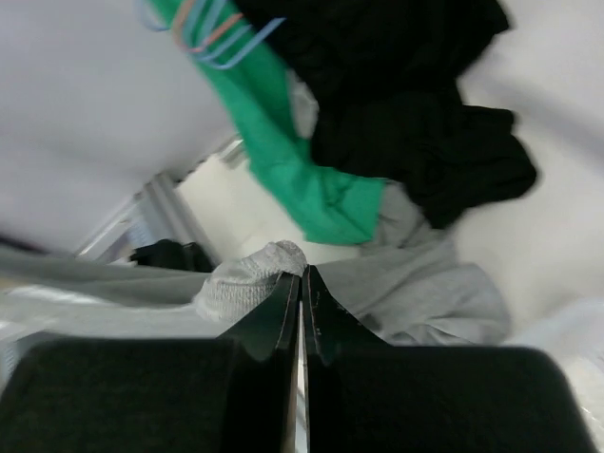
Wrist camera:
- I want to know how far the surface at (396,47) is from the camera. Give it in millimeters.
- I'd say 417mm.
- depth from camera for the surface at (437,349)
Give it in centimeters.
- I'd estimate 3.4cm.
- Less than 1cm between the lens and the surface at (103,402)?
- no
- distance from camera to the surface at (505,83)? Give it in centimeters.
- Close to 54.0cm.
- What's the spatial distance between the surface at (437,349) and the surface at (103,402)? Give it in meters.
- They're about 0.030m apart.
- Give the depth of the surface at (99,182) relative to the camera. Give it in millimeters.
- 709mm from the camera.
